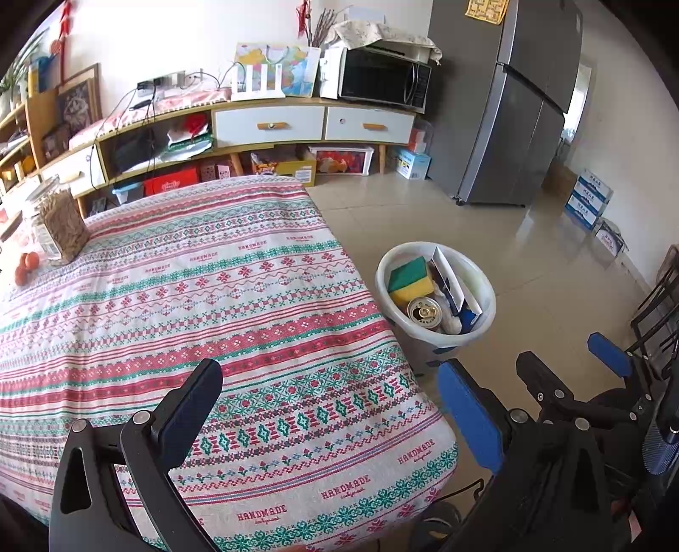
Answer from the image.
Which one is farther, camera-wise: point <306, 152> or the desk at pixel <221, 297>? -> point <306, 152>
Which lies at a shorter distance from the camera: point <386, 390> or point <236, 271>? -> point <386, 390>
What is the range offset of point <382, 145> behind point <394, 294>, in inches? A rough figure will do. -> 34 inches
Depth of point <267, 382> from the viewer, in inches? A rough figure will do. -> 9 inches
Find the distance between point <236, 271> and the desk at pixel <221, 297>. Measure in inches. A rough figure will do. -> 2 inches
